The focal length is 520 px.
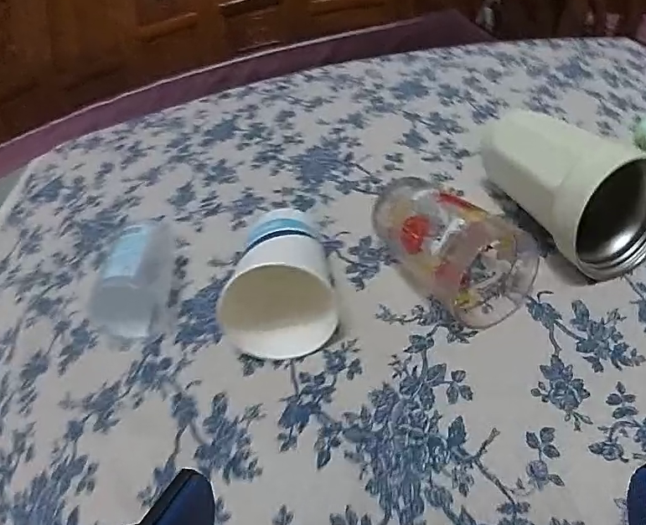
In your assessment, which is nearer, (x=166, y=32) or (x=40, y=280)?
(x=40, y=280)

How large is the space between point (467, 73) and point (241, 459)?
55.8cm

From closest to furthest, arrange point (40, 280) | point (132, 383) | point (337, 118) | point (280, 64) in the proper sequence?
1. point (132, 383)
2. point (40, 280)
3. point (337, 118)
4. point (280, 64)

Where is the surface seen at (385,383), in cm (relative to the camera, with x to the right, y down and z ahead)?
(3.5, 6.9, 28.5)

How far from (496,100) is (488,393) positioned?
1.305 ft

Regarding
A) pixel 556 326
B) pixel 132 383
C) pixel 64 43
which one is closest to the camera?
pixel 556 326

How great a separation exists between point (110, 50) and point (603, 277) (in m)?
1.35

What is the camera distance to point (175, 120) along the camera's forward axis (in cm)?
67.4

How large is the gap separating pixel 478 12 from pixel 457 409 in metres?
1.21

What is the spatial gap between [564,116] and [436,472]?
0.43 m

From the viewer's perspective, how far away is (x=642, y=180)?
30.1 centimetres

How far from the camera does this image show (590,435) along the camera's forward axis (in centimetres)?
23.2

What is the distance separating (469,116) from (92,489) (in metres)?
0.49

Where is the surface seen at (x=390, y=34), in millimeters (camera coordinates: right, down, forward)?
(145, -567, 1181)

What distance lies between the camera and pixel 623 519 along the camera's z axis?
0.631ft

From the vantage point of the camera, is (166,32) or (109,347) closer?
(109,347)

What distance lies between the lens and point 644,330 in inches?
10.78

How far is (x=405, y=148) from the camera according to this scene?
1.611 feet

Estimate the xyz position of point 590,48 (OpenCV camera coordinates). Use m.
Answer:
(0.395, -0.349, 0.677)

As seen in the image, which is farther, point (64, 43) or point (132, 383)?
point (64, 43)

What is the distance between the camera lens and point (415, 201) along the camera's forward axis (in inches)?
12.73

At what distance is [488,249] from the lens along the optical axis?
29.6 centimetres

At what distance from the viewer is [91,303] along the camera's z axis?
335 millimetres
